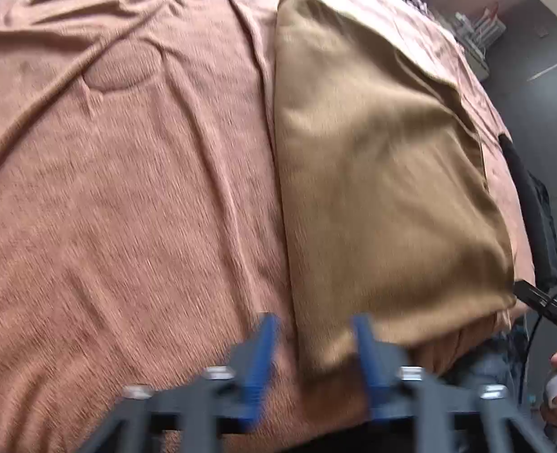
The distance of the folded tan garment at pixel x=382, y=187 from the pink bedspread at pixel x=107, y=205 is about 160 mm.
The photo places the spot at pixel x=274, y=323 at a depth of 108 mm.
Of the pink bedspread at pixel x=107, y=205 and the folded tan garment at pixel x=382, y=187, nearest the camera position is the pink bedspread.
